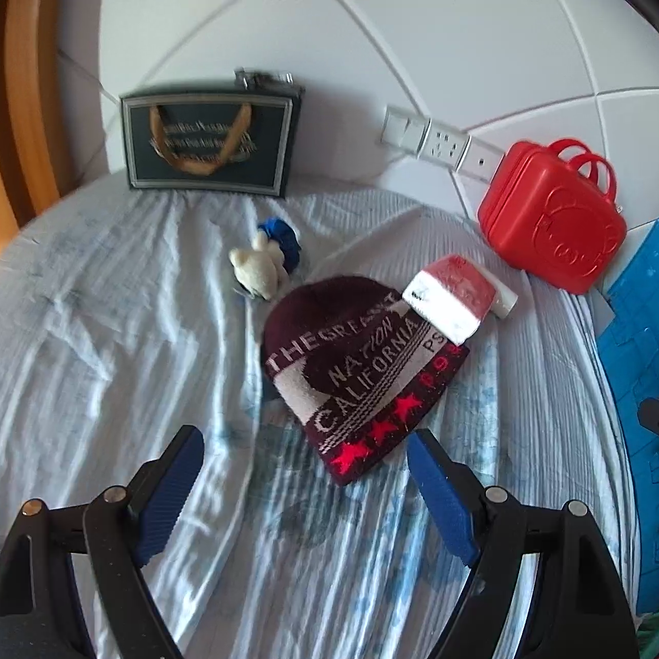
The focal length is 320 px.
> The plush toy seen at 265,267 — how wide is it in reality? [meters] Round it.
0.06 meters
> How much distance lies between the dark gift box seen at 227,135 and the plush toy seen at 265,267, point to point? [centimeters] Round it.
23 centimeters
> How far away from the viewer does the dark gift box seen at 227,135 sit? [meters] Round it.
0.36 meters
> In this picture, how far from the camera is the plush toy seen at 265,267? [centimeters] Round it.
30 centimeters
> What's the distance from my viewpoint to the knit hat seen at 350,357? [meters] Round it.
0.28 meters
